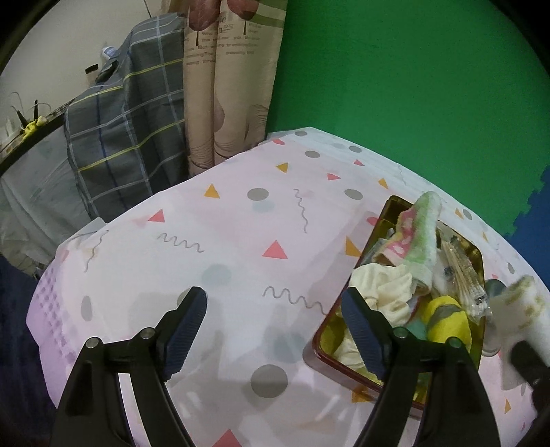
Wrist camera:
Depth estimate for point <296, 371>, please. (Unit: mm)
157
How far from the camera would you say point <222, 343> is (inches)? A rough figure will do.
7
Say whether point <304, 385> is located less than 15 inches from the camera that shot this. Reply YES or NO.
YES
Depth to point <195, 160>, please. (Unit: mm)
467
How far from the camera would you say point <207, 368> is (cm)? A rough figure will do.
15
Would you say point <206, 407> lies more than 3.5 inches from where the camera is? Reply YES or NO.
YES
